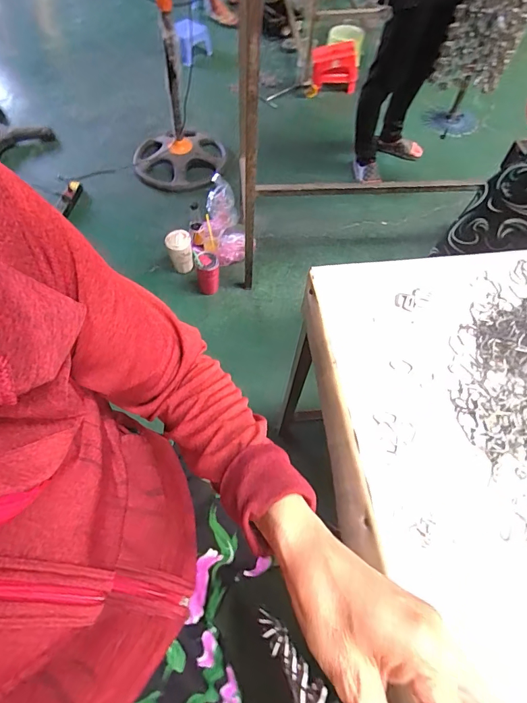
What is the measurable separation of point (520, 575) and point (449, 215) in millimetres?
1675

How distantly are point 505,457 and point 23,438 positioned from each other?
0.49 m

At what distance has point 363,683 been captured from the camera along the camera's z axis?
0.653 feet

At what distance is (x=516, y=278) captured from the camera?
1.994 ft

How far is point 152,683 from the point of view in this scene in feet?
1.30

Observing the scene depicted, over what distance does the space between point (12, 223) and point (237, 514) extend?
22.6 centimetres

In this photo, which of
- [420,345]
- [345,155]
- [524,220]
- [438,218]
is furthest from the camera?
[345,155]

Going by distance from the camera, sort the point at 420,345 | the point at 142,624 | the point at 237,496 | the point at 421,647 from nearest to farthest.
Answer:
1. the point at 421,647
2. the point at 237,496
3. the point at 142,624
4. the point at 420,345

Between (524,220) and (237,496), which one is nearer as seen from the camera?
(237,496)

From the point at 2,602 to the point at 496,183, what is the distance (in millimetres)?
1073

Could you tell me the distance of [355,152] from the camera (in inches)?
76.98

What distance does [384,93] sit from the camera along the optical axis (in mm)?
1753

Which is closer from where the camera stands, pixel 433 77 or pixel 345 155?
pixel 433 77

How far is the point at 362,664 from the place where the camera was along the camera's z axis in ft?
0.66

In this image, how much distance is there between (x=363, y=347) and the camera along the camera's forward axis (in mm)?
531

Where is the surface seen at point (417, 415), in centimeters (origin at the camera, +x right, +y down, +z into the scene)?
(18.7, 7.6, 48.8)

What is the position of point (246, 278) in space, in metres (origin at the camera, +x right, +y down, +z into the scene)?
(-0.072, -0.301, 1.534)

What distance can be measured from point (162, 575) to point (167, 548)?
21 mm

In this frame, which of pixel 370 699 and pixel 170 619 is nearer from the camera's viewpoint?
pixel 370 699

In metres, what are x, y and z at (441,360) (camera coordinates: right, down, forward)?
(0.236, 0.009, 0.526)

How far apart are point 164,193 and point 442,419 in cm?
167.7

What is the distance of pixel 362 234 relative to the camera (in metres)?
1.81

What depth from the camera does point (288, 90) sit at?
7.429 feet
